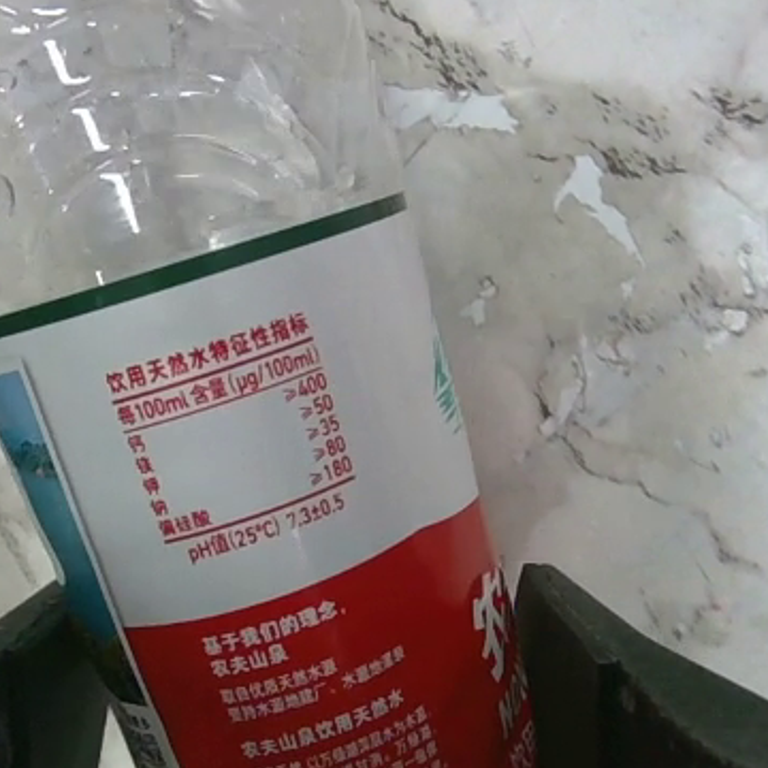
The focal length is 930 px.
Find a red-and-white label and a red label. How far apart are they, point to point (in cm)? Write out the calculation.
Red-and-white label: pixel (242, 395), depth ≈ 9.8 cm
Red label: pixel (342, 690), depth ≈ 10.6 cm
Gap across the image ≈ 3.5 cm
Depth gap = 10.6 - 9.8 = 0.8 cm
Total distance = √(gap across the image² + depth gap²) = √(3.5² + 0.8²) = 3.6 cm
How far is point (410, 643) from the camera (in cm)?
10.9
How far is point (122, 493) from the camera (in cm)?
10.1
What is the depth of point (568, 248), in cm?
15.7
